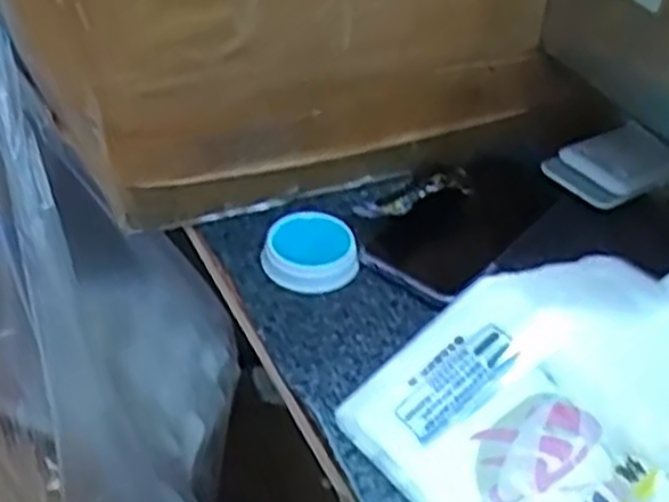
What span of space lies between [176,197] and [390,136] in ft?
0.50

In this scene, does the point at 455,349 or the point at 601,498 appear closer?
the point at 601,498

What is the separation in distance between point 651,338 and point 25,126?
442 millimetres

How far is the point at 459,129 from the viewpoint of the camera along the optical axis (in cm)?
62.5

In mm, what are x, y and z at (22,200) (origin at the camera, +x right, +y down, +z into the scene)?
(-225, -37, 635)

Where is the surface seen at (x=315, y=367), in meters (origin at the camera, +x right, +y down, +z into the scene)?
(-0.011, 0.068, 0.510)

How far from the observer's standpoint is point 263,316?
1.756 ft

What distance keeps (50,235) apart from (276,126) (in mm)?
188

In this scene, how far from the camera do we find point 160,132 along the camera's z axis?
0.54 m

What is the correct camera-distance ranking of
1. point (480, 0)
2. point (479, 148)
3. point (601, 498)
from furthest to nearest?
point (479, 148) → point (480, 0) → point (601, 498)

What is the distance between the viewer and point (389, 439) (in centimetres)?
46.0

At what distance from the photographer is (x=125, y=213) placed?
0.57 meters

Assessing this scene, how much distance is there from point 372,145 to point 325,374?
17.6 centimetres

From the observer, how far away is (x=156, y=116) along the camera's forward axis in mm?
539

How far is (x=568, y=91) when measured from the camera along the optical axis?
2.079 ft

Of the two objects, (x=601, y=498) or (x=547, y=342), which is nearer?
(x=601, y=498)

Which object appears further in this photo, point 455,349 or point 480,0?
point 480,0

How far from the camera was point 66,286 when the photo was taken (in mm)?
647

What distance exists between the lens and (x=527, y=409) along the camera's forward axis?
46.6 cm

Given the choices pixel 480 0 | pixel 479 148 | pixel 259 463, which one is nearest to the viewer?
pixel 480 0

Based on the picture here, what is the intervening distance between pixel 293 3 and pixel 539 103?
0.708 feet

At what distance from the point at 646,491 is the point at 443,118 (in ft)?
0.94

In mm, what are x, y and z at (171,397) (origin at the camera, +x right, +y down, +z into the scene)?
(-158, 142, 854)
